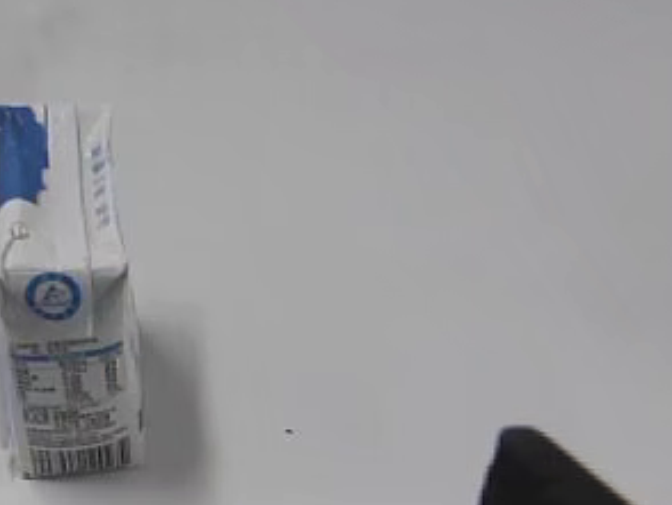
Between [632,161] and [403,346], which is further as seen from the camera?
[632,161]

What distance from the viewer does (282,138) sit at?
1.525 feet

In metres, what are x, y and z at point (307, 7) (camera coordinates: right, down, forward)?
(-0.014, -0.113, 0.523)

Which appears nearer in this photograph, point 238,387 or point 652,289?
point 238,387

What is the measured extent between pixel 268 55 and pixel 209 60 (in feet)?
0.088

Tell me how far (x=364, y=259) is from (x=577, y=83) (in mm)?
148

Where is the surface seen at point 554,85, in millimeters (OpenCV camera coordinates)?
(94, -73, 508)

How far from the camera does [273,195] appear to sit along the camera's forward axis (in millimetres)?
442

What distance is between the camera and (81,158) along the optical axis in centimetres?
30.3

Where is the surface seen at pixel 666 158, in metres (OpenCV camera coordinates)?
(0.135, -0.038, 0.485)

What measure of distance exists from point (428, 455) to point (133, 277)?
124 millimetres

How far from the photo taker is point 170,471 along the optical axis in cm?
35.4

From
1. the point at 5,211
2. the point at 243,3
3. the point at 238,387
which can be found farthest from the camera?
the point at 243,3

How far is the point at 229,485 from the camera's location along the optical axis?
35.4cm

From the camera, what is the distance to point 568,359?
0.407m

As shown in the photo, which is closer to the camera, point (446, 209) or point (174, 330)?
point (174, 330)

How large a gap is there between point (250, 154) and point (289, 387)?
11.4 cm

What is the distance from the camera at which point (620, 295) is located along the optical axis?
43.1 cm

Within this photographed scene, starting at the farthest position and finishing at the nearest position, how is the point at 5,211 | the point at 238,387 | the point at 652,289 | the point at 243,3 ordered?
the point at 243,3 → the point at 652,289 → the point at 238,387 → the point at 5,211

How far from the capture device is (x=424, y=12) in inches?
20.97

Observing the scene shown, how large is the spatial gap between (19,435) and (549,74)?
0.297 metres

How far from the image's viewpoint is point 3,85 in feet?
1.520

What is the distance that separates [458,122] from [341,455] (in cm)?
17.6
